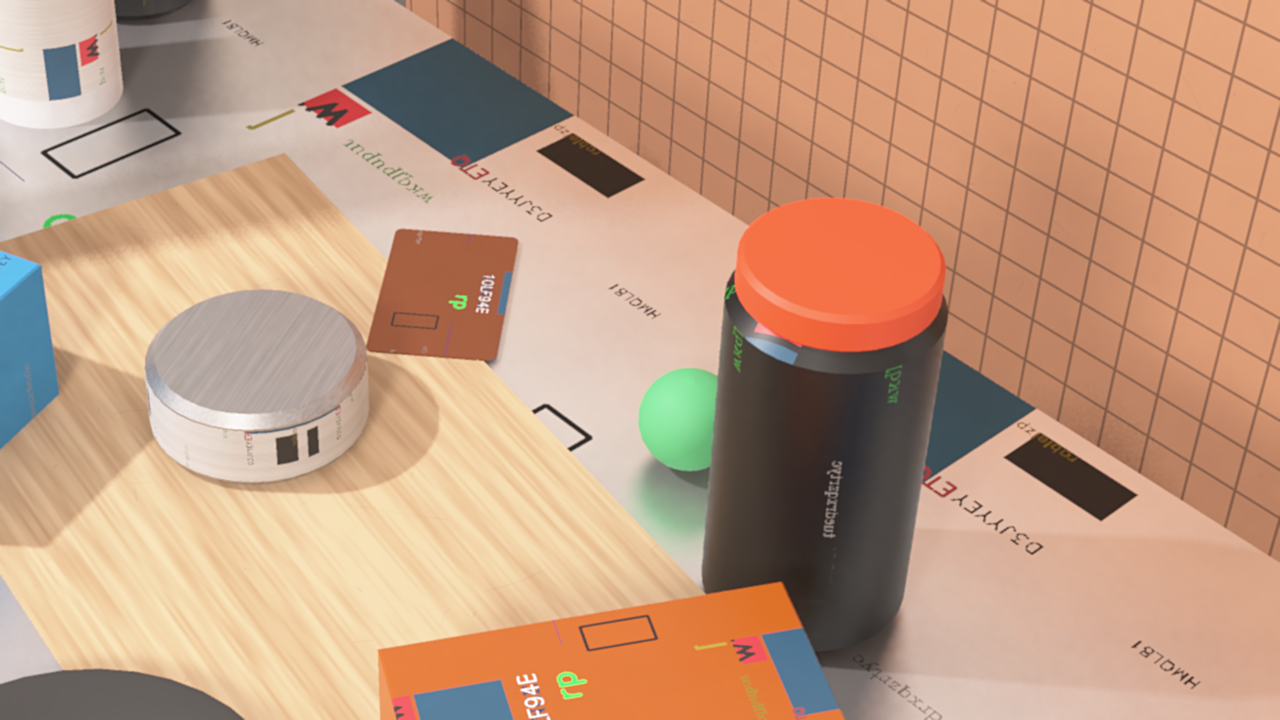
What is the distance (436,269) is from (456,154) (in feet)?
0.298

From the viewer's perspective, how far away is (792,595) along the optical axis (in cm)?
83.5

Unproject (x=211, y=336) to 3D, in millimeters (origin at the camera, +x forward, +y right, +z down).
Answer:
(928, -166, -9)

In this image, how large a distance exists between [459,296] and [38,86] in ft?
0.756

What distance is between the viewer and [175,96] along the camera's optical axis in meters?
1.124

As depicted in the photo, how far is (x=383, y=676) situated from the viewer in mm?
751

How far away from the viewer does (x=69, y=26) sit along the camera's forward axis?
42.14 inches

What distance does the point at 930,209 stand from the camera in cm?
134.0

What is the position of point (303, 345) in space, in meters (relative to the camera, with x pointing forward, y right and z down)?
(0.926, -0.130, -0.006)

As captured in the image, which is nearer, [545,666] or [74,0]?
[545,666]

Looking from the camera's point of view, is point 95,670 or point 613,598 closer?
point 95,670

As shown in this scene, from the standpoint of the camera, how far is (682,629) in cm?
76.8

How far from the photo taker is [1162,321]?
124.4 centimetres

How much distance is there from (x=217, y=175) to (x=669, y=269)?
21.0cm

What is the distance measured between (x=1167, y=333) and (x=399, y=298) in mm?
444

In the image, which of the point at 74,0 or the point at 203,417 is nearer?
the point at 203,417

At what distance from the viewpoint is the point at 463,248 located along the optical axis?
3.404ft

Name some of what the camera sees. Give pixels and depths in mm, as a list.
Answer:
- ball (680, 418): 908 mm
- card (443, 295): 1011 mm
